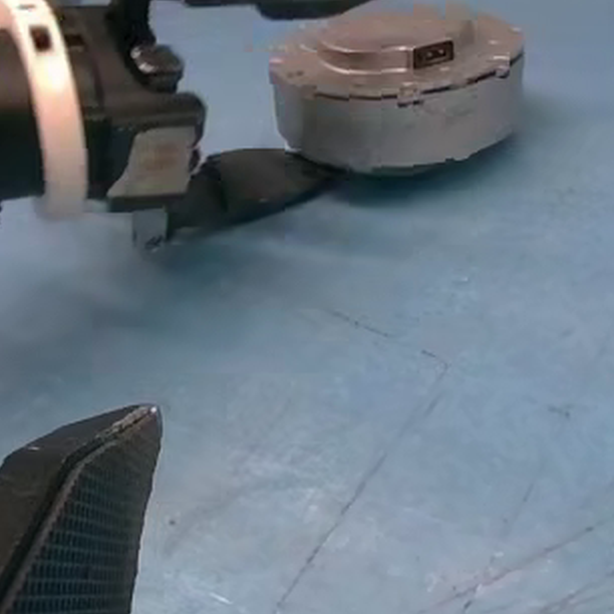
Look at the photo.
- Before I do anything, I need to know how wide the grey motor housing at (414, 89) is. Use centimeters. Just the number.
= 8.9
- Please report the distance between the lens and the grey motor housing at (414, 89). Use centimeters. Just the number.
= 26.2
